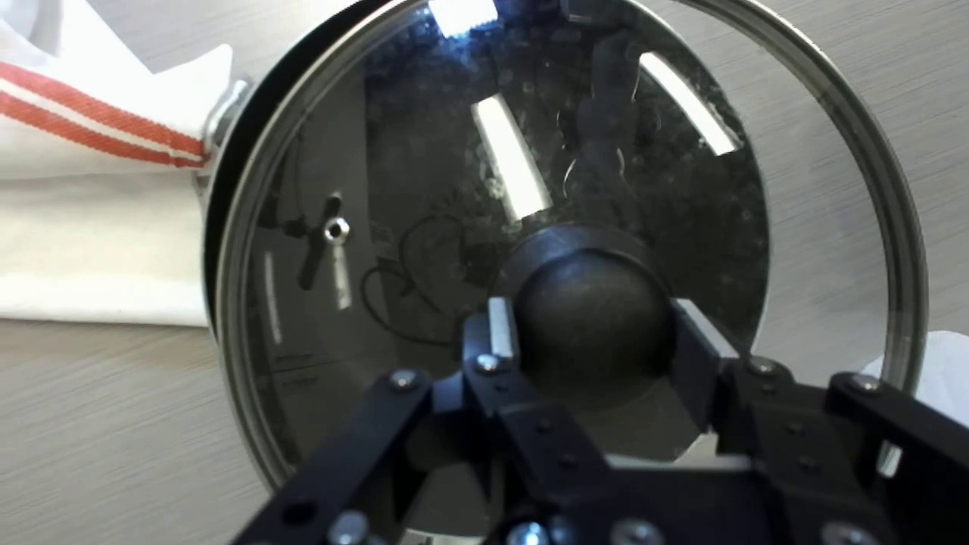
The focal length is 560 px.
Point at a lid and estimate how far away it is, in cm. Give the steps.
Location: (459, 123)
Endpoints: (219, 259), (892, 154)
Size in pixels = sqrt((892 - 219)^2 + (259 - 154)^2) = 681 px
Physical size ≈ 23.1 cm
Distance from the camera = focal length * physical size / size in pixels = 560 * 23.1 / 681 = 19.0 cm
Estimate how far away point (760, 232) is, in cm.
19.8
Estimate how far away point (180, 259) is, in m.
0.305
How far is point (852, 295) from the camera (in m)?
0.373
